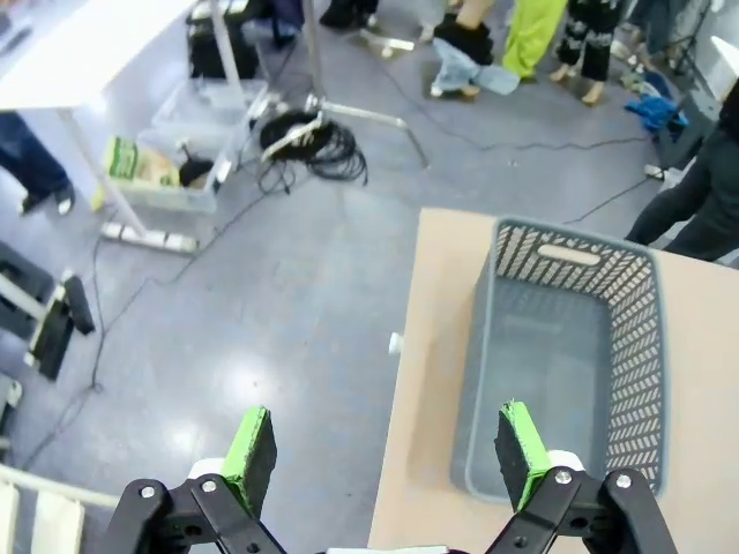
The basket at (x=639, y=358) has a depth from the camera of 0.429 m.
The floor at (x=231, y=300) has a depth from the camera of 1.486 m.
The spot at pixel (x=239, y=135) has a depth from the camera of 1.733 m.
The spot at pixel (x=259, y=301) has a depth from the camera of 1.482 m.
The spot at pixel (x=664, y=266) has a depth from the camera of 0.566 m.
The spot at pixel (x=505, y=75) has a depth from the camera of 2.100 m.
